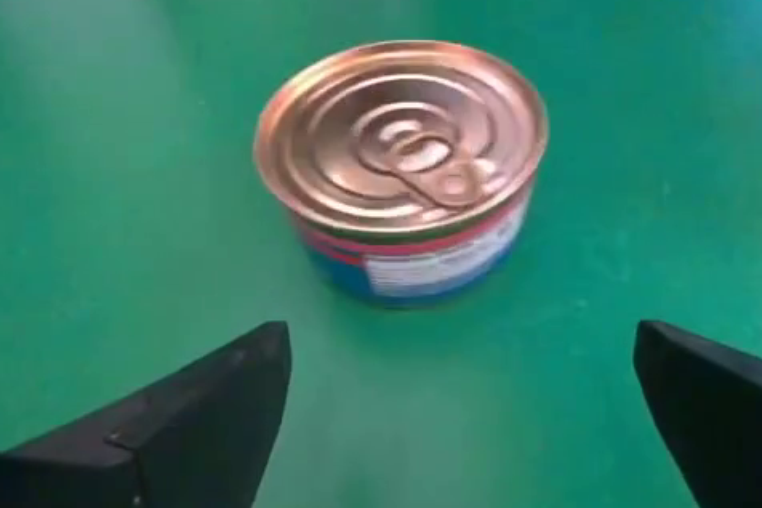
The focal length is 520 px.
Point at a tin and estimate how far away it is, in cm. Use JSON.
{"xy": [401, 141], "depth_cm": 15.1}
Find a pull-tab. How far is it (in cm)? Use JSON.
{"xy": [429, 162], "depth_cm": 14.5}
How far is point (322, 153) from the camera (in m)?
0.150
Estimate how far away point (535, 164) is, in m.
0.142
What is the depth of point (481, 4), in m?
0.277
